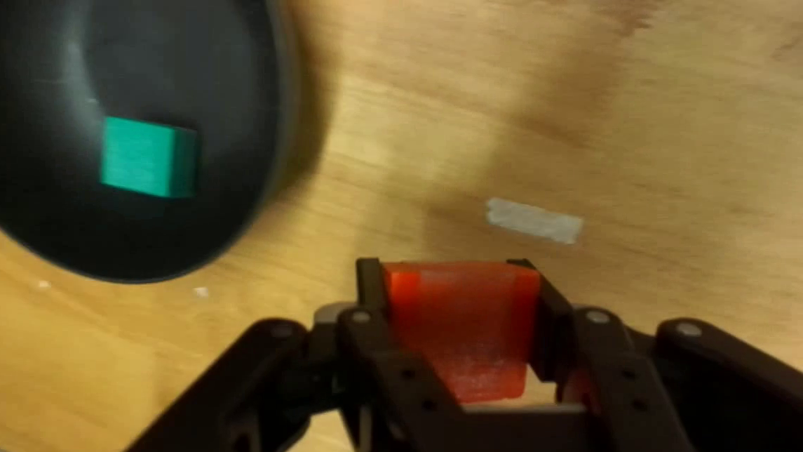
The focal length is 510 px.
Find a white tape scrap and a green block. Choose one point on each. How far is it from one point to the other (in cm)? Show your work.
White tape scrap: at (524, 218), depth: about 23.6 cm
Green block: at (149, 149), depth: about 24.5 cm
Difference in the image plane: about 17.8 cm
Depth difference = 24.5 - 23.6 = 0.9 cm
Straight-line distance = sqrt(difference in the image plane^2 + depth difference^2) = sqrt(17.8^2 + 0.9^2) = 17.8 cm
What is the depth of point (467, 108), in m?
0.225
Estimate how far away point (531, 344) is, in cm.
14.5
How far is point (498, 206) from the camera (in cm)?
23.7
